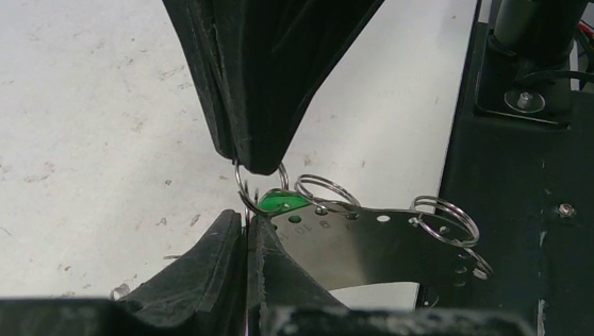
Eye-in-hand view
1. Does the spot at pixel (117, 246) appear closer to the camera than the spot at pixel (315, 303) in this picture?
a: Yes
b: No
b
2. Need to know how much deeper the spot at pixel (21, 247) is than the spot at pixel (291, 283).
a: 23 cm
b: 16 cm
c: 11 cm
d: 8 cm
a
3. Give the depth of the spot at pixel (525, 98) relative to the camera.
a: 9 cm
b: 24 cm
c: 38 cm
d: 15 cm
c
